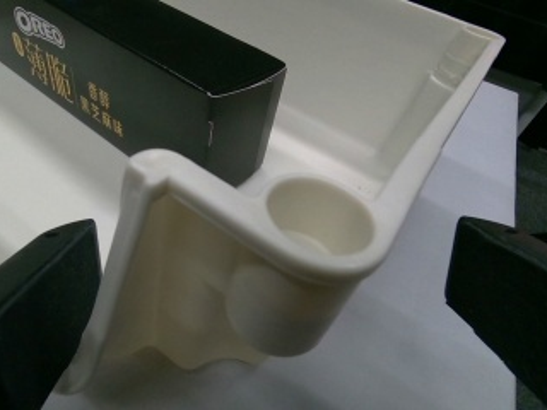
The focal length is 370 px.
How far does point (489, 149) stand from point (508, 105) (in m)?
0.121

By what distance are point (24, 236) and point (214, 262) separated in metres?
0.104

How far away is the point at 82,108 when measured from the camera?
17.4 centimetres

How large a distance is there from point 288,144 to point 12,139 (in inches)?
5.55

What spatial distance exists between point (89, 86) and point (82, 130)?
0.087 ft

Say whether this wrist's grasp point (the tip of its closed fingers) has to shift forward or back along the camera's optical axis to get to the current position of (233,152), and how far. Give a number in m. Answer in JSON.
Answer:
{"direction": "forward", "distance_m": 0.041}

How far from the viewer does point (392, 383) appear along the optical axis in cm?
12.9

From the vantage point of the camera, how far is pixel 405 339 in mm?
144

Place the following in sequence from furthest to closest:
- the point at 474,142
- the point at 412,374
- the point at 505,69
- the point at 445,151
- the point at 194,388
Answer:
the point at 505,69 → the point at 474,142 → the point at 445,151 → the point at 412,374 → the point at 194,388

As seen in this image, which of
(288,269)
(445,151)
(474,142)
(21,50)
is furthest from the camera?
(474,142)

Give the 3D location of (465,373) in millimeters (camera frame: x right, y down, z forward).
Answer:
(69, 61, 140)

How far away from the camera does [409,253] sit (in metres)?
0.179

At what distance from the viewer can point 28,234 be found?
0.128 meters

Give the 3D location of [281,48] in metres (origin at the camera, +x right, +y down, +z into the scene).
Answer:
(0.004, -0.097, 0.231)

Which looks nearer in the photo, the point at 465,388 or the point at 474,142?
the point at 465,388

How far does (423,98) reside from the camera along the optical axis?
0.649ft

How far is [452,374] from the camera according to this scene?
138mm

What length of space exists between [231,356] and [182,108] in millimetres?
87

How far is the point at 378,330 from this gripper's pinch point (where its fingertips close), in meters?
0.065

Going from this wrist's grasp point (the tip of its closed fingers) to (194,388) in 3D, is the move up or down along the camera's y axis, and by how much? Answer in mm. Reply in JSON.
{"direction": "down", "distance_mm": 49}

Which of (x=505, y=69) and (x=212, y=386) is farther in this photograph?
(x=505, y=69)

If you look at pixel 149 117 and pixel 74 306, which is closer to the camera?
pixel 74 306

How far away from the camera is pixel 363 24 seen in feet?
0.668

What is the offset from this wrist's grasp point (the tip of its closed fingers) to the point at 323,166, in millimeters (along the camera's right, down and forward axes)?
(29, -28, 98)

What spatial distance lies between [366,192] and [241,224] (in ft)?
0.531

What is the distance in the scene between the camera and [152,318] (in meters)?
0.095

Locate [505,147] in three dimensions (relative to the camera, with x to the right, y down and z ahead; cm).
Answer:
(17.5, -4.4, 29.7)
